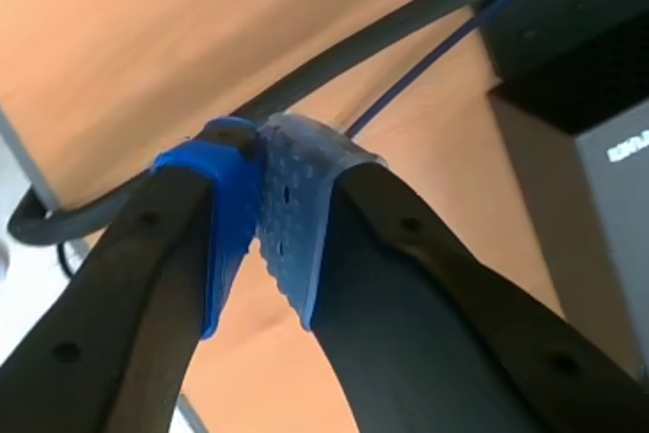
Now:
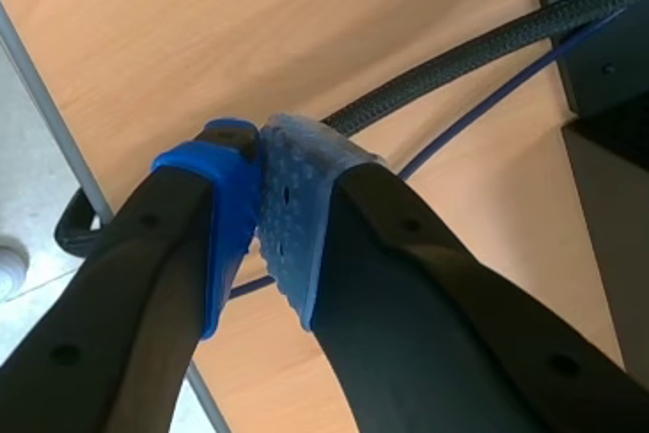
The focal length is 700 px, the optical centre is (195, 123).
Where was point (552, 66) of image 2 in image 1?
[474, 33]
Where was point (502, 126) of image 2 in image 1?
[430, 96]
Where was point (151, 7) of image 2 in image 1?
[81, 0]
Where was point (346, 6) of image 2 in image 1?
out of view
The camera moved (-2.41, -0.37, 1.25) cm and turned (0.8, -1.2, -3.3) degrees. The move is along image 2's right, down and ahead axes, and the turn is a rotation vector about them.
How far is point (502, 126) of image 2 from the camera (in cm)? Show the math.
In image 1: (430, 96)
Lens distortion: small
Without the rotation = (430, 96) rotated by (-0.8, 1.2, 3.3) degrees = (447, 120)
Disparity in x = 447 - 502 = -55 px
Pixels from centre = 447 - 195 = 252 px
Depth = (focal length * move right - pixels from centre * move ahead) / disparity = (700 * (-2.41) - 252 * 1.25) / (-55) = (-1687 - 315) / (-55) = -2002 / (-55) = 36.4 cm
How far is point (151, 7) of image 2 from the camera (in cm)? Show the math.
In image 1: (81, 0)
Lens distortion: small
Without the rotation = (81, 0) rotated by (-0.8, 1.2, 3.3) degrees = (103, 5)
Disparity in x = 103 - 151 = -48 px
Pixels from centre = 103 - 195 = -92 px
Depth = (focal length * move right - pixels from centre * move ahead) / disparity = (700 * (-2.41) - (-92) * 1.25) / (-48) = (-1687 - (-115)) / (-48) = -1572 / (-48) = 32.8 cm
